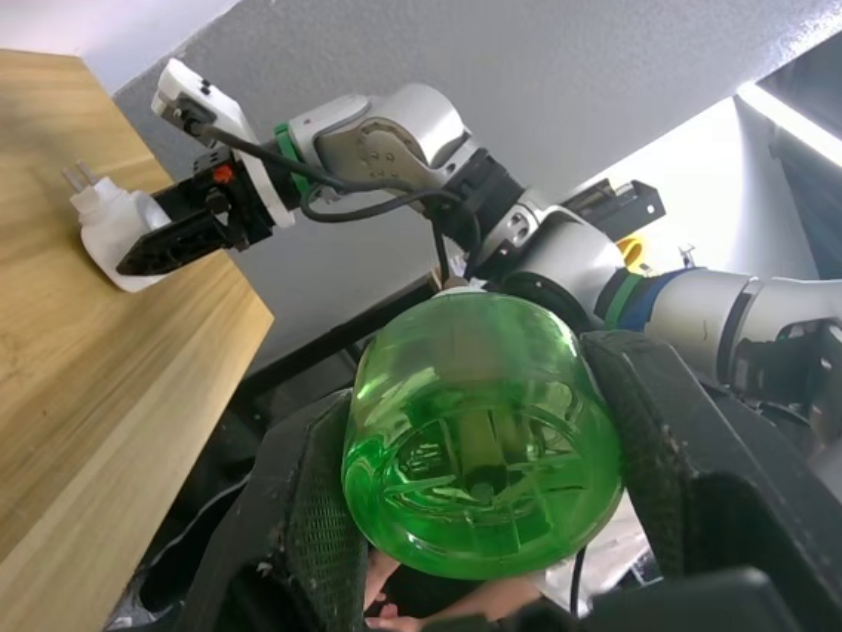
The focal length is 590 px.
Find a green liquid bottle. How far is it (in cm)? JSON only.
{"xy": [481, 474], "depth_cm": 8.6}
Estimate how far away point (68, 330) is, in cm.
33.1
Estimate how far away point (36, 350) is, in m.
0.302
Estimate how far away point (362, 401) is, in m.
0.090
